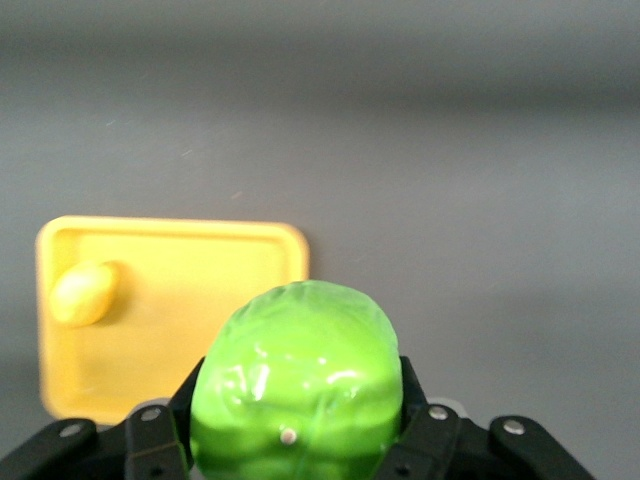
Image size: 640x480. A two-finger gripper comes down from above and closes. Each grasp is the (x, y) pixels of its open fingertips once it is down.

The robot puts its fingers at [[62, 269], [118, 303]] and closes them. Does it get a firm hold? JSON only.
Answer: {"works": true}

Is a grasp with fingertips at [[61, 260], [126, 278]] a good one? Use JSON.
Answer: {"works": false, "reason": "slips"}

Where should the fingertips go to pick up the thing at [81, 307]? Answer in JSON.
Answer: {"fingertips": [[52, 282], [121, 300]]}

